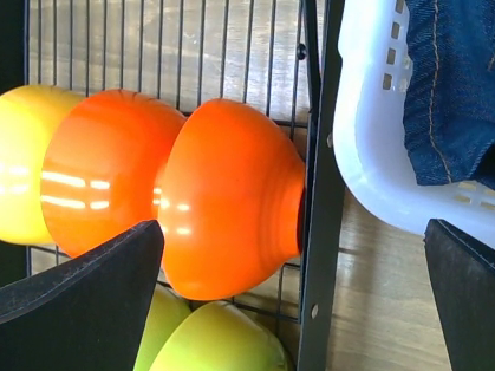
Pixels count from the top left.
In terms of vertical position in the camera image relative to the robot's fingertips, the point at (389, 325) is further down.
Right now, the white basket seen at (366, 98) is 65 mm from the gripper tips.
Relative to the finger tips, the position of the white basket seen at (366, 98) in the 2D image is higher.
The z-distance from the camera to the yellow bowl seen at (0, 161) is 271 mm.
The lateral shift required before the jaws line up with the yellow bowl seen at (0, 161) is 176 mm to the left.
